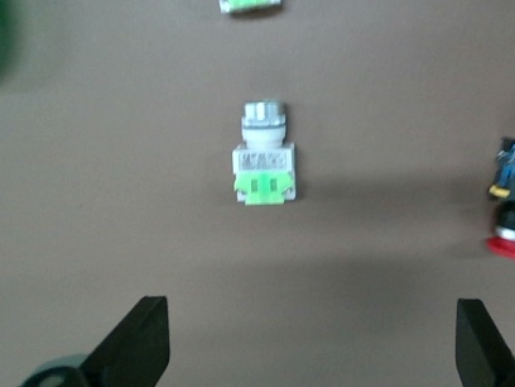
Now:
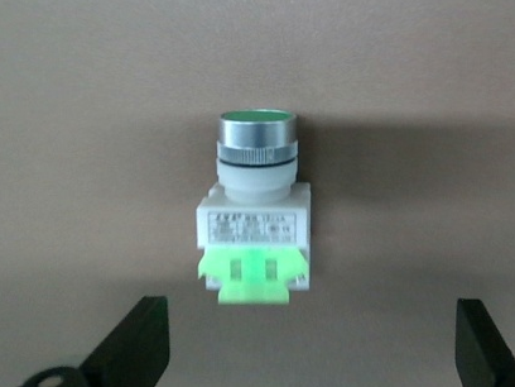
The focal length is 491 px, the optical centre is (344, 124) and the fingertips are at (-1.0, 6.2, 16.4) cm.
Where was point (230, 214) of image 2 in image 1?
[250, 154]
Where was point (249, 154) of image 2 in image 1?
[259, 122]
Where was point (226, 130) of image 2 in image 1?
[246, 111]
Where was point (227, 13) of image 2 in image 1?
[244, 49]
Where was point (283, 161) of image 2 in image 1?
[278, 125]
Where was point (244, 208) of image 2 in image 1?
[258, 150]
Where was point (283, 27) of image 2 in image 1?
[275, 55]
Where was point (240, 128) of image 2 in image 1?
[254, 108]
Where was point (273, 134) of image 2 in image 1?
[271, 111]
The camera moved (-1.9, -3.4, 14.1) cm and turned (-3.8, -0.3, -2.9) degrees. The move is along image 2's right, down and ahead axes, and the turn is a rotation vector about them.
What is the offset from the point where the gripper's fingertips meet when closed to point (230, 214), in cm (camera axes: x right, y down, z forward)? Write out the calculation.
Match in image 1: (250, 154)
Lens distortion: small
Corrected for the turn = (250, 154) rotated by (3.8, 0.3, 2.9) degrees = (252, 117)
Shift in y = 117 - 214 = -97 px
Pixels from centre = 117 - 124 = -7 px
Depth = (focal length * move down - pixels from centre * move ahead) / shift = (491 * (-3.4) - (-7) * 14.1) / (-97) = (-1669.4 - (-98.7)) / (-97) = -1570.7 / (-97) = 16.2 cm
Right of the camera = (x - centre x) * depth / focal length = (230 - 344) * 16.2 / 491 = -3.8 cm
Down from the camera = (y - centre y) * depth / focal length = (214 - 124) * 16.2 / 491 = 3.0 cm
Offset = (right, down, depth) - fingertips = (-3.8, 3.0, 16.2) - (-1.0, 6.2, 16.4) = (-2.8, -3.2, -0.2) cm
Between the fingers? no
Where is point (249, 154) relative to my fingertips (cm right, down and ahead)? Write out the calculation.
Match in image 1: (259, 122)
Lens distortion: small
Corrected for the turn = (259, 122) rotated by (3.8, 0.3, 2.9) degrees = (262, 85)
Shift in y = 85 - 154 = -69 px
Pixels from centre = 85 - 124 = -39 px
Depth = (focal length * move down - pixels from centre * move ahead) / shift = (491 * (-3.4) - (-39) * 14.1) / (-69) = (-1669.4 - (-549.9)) / (-69) = -1119.5 / (-69) = 16.2 cm
Right of the camera = (x - centre x) * depth / focal length = (249 - 344) * 16.2 / 491 = -3.1 cm
Down from the camera = (y - centre y) * depth / focal length = (154 - 124) * 16.2 / 491 = 1.0 cm
Offset = (right, down, depth) - fingertips = (-3.1, 1.0, 16.2) - (-1.0, 6.2, 16.4) = (-2.1, -5.2, -0.2) cm
Between the fingers? no
